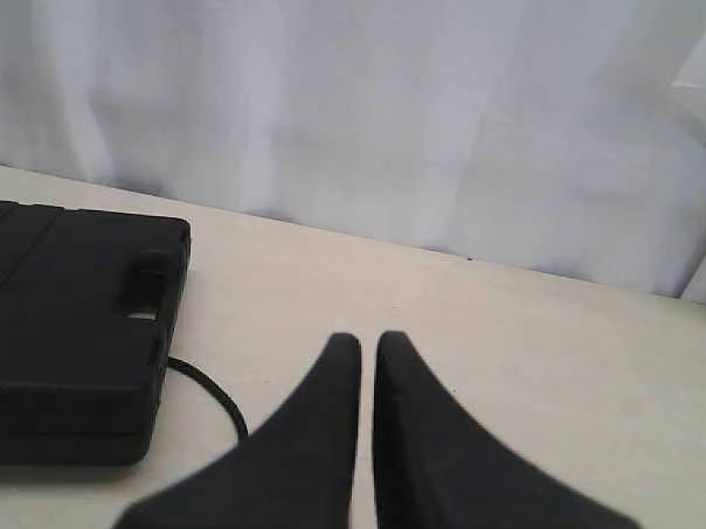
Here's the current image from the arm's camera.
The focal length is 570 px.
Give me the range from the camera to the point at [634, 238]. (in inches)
27.9 in
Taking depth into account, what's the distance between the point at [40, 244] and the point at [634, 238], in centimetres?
64.0 cm
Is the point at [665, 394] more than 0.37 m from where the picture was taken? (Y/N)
Y
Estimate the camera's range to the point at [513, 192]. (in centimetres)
69.6 cm
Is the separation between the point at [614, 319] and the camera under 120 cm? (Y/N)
Y
